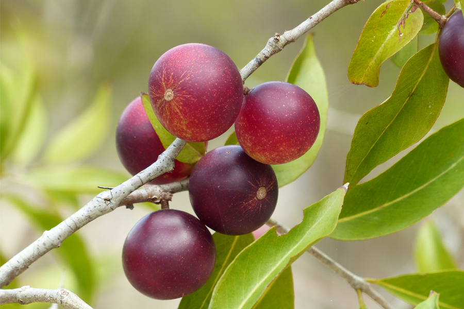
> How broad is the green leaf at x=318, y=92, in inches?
about 0.6 in
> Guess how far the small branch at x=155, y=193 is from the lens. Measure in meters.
about 0.156 m
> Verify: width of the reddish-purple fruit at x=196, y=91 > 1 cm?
yes
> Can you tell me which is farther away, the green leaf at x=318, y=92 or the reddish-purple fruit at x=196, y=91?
the green leaf
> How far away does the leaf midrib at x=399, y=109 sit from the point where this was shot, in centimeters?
about 14.9 cm
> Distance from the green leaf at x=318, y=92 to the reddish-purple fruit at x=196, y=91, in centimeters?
about 5.8 cm
